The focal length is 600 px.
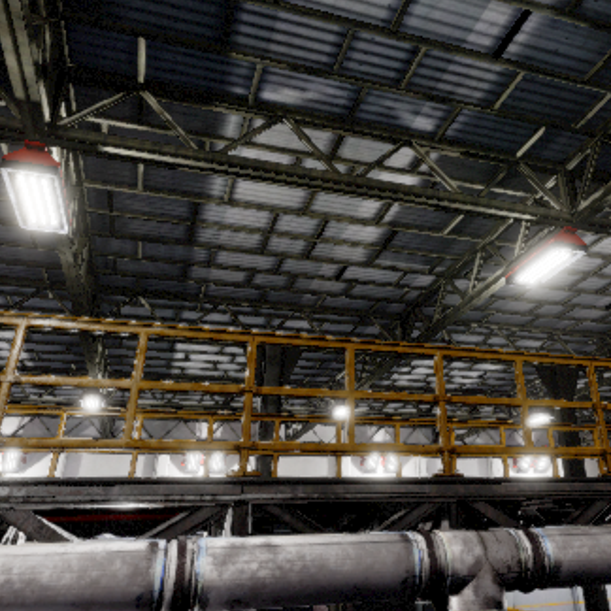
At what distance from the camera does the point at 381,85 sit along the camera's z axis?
779 cm

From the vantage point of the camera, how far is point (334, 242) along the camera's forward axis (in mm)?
12271

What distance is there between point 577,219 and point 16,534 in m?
8.14

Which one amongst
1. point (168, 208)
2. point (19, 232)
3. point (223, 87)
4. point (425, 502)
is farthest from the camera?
point (19, 232)

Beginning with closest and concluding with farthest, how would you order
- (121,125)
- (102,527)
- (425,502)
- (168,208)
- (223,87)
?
(425,502) → (102,527) → (223,87) → (121,125) → (168,208)

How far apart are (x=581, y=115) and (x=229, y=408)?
16.7 m

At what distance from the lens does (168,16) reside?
7000 millimetres

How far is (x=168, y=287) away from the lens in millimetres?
14945

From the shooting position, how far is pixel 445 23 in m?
6.74

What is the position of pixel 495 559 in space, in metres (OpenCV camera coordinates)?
(1.67, 2.14, 5.39)

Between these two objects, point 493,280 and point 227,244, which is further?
point 227,244

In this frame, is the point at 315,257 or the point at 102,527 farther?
the point at 315,257

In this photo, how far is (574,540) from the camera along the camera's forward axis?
5.64 metres

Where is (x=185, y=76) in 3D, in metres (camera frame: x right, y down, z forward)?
(-1.56, -3.08, 7.97)

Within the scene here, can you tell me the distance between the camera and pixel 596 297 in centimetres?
1494

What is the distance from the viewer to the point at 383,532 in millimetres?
5508

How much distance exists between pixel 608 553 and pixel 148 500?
4120mm

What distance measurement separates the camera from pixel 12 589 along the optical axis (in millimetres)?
4681

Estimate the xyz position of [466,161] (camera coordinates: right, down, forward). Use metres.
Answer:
(2.67, -2.40, 9.46)

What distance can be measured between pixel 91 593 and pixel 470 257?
31.7 feet

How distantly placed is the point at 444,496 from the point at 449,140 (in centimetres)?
534

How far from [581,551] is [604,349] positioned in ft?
49.9
